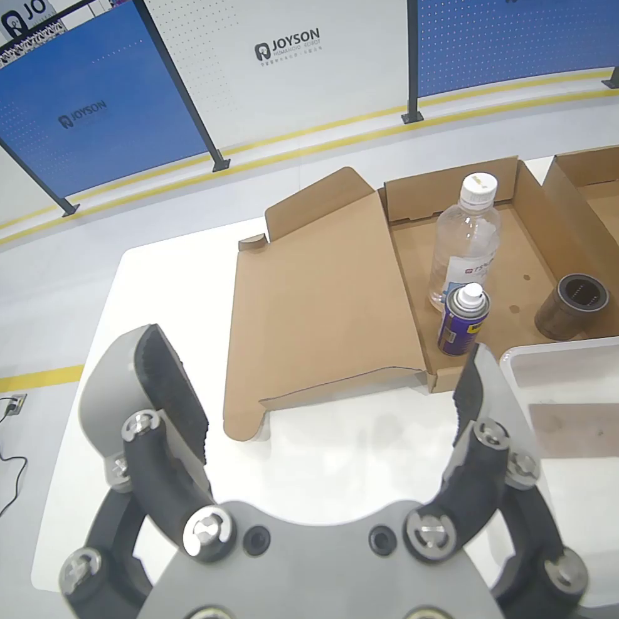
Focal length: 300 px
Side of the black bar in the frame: right.
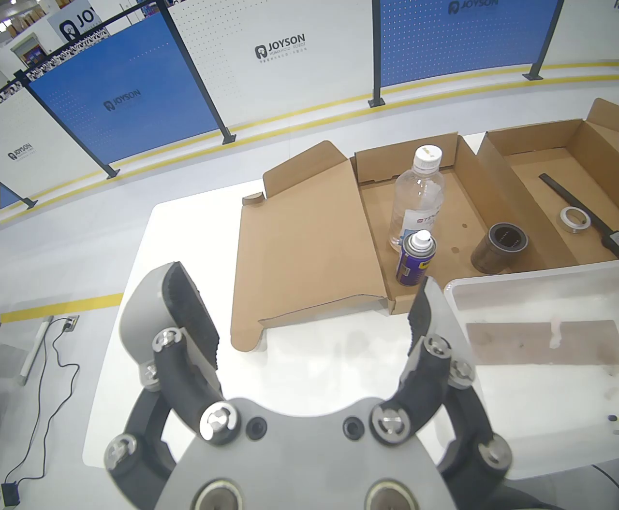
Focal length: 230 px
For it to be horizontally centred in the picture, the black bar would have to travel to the left.
